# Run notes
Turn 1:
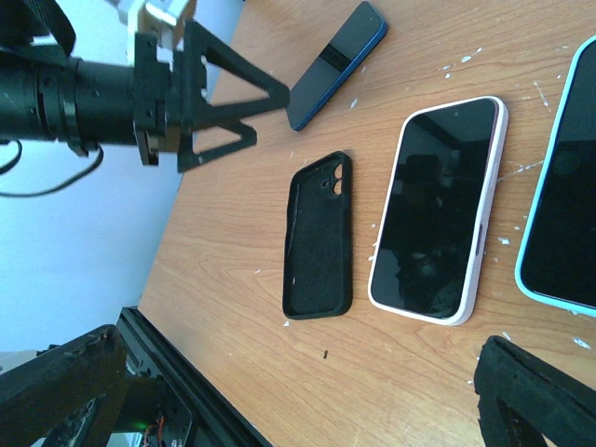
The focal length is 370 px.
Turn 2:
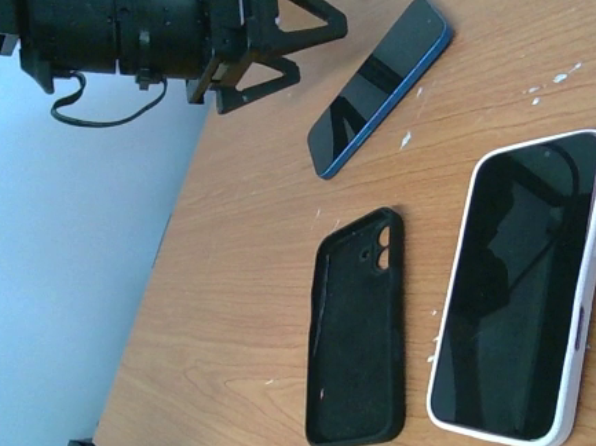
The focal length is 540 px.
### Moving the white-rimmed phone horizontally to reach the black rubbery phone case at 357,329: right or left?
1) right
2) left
2)

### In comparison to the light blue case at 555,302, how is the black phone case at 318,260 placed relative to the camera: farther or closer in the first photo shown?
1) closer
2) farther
2)

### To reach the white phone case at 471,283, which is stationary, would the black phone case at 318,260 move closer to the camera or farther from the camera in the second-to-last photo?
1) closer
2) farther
1)

